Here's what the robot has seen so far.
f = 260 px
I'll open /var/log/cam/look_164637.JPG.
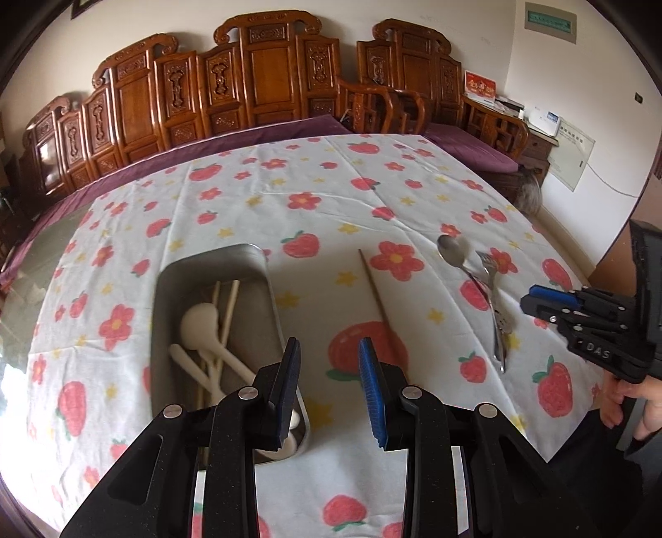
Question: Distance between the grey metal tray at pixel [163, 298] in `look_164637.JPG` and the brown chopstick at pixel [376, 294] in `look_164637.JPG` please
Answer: 23.4 cm

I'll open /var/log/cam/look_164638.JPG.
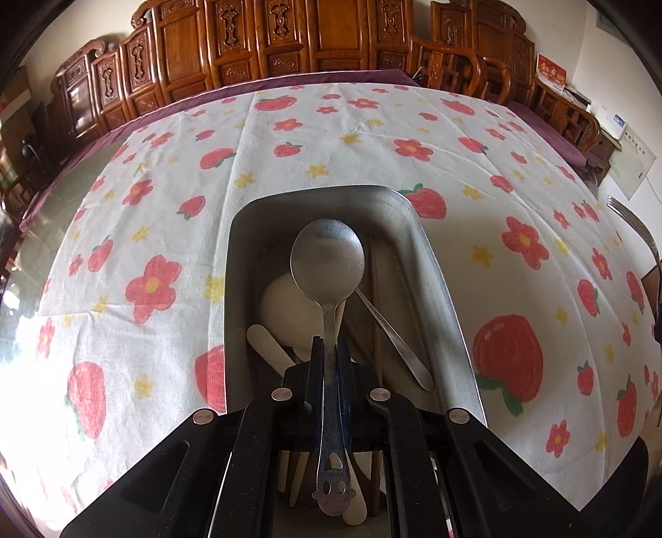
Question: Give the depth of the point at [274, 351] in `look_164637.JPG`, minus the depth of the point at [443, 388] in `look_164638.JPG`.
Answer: 9.4 cm

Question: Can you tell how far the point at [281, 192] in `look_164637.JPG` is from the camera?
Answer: 41.7 cm

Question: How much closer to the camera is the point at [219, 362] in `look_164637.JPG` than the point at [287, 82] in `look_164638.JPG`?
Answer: 53.1 cm

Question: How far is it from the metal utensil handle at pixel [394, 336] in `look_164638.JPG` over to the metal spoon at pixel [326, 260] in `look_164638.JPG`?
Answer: 7.2 cm

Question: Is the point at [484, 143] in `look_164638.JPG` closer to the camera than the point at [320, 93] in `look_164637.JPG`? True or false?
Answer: True

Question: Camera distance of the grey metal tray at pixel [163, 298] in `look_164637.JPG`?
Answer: 22.4 cm

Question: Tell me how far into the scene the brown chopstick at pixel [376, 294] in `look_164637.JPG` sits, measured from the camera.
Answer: 28.5 cm

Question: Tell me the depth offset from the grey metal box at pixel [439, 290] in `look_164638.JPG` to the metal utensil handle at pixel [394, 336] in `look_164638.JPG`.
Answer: 3.3 cm

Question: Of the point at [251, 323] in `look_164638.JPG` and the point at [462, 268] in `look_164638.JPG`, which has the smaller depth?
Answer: The point at [251, 323] in `look_164638.JPG`

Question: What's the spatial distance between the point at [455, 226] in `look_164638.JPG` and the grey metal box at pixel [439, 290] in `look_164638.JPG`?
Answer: 12.1 cm

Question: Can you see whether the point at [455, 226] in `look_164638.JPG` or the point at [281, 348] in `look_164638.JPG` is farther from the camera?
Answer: The point at [455, 226] in `look_164638.JPG`

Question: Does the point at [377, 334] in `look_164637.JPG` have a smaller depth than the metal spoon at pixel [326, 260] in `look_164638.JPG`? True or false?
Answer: False

